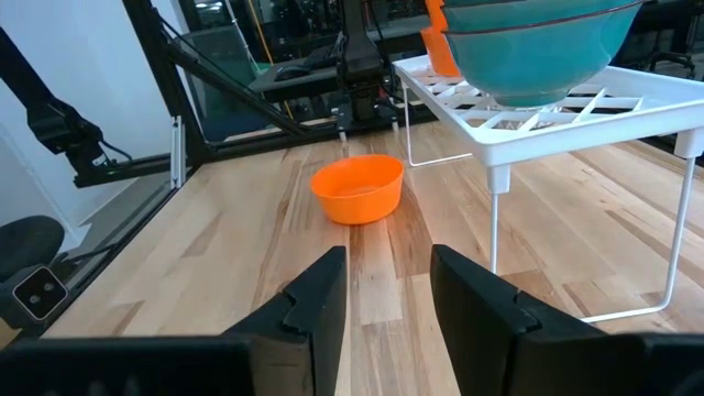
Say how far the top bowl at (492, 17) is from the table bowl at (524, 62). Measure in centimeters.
3.2 centimeters.
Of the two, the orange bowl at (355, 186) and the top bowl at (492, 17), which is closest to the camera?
The top bowl.
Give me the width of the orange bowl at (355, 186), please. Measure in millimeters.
99 millimeters.
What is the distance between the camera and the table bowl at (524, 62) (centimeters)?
20.6 centimeters.
